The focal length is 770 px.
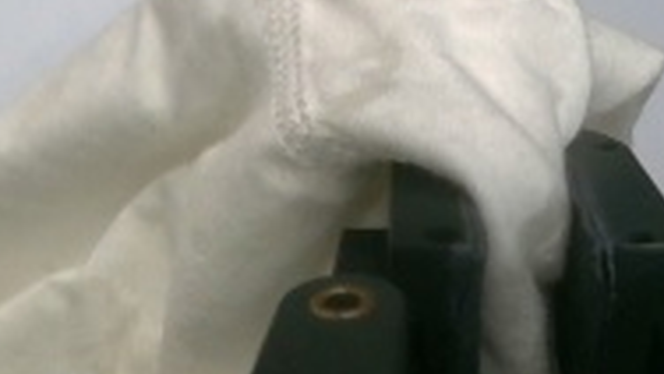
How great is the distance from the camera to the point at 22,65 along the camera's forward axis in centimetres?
26.1

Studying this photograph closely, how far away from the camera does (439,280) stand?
8.2 centimetres

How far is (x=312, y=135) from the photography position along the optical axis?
10.0cm

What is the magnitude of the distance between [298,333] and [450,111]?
1.46 inches

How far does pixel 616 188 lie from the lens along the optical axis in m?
0.092

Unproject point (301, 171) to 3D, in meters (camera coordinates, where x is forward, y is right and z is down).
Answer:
(0.102, -0.004, -0.002)

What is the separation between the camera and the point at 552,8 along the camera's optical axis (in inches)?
4.09

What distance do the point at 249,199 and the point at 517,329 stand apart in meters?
0.040

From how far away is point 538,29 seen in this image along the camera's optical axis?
0.337ft

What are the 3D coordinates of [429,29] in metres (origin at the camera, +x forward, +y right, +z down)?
(0.103, 0.013, -0.021)

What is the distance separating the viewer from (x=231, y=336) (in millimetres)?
115

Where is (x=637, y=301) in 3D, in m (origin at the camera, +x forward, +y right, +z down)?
(0.079, 0.033, 0.012)

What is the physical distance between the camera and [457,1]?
0.105m

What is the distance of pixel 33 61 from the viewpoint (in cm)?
26.2
